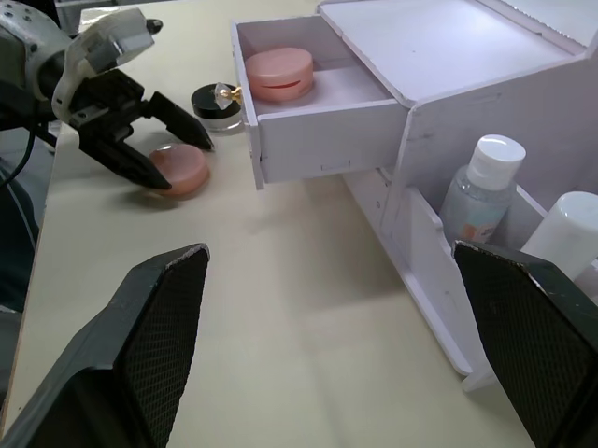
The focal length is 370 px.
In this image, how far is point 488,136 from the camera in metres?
0.186

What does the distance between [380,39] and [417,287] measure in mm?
170

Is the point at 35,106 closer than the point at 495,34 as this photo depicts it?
No

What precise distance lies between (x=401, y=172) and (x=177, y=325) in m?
0.179

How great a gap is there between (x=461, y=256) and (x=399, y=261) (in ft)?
0.536

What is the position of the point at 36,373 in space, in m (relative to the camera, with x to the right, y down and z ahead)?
(-0.159, 0.092, 0.216)

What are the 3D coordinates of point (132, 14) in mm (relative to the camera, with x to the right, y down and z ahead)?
(-117, -142, 249)

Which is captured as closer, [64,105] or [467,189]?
[467,189]

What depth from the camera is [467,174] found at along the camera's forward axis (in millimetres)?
195

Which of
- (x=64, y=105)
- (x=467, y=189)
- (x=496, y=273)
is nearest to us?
(x=496, y=273)

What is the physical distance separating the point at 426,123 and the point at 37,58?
302 mm

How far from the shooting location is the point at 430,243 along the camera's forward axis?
8.65 inches

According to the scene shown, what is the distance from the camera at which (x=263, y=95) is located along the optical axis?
0.275m

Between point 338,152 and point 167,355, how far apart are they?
168mm

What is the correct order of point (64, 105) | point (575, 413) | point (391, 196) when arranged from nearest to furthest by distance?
point (575, 413)
point (391, 196)
point (64, 105)

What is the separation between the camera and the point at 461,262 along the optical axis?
98mm

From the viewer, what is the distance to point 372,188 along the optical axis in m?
0.265

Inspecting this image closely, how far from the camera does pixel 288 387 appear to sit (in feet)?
0.692

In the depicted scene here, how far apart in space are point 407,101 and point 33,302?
276 millimetres

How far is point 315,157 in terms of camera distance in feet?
0.711

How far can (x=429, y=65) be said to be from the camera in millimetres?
222

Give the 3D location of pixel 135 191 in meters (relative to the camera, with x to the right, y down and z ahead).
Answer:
(-0.146, -0.025, 0.319)
